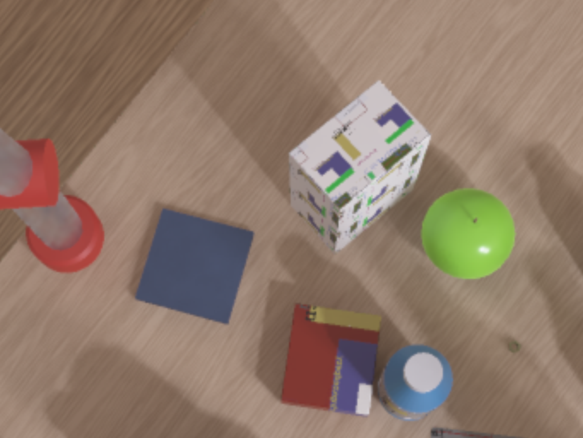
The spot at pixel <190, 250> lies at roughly 98.1 cm from the camera.
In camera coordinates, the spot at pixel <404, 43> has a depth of 104.6 cm.
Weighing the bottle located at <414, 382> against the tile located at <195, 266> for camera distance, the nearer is the bottle.
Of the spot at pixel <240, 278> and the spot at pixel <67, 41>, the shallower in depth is the spot at pixel <240, 278>.
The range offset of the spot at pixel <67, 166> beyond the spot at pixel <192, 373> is 106.1 cm.
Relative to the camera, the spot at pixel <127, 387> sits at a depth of 95.4 cm.
